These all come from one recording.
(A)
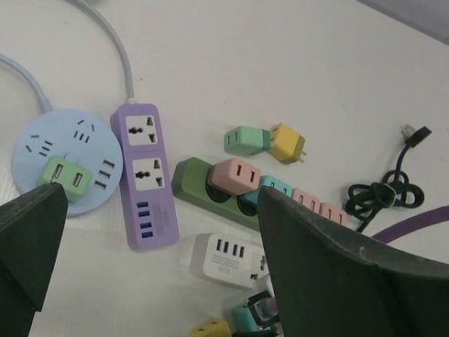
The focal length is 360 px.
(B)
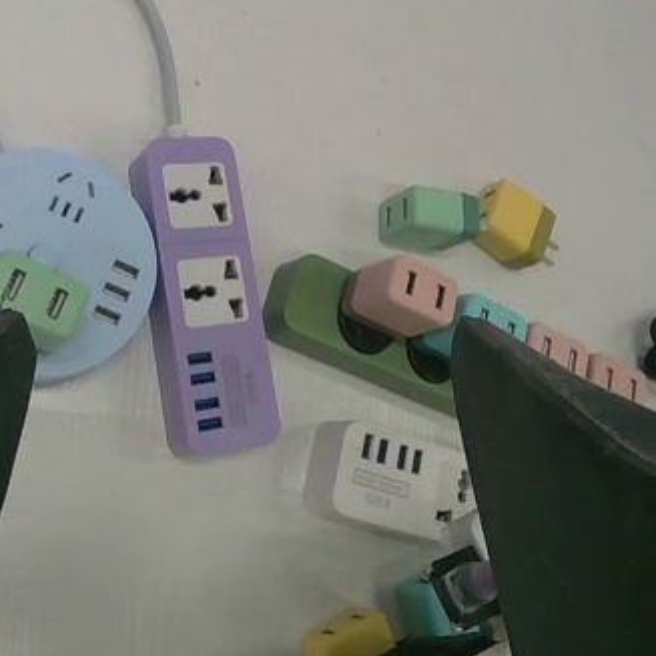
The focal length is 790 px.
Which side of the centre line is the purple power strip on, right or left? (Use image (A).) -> left
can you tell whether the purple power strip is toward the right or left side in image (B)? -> left
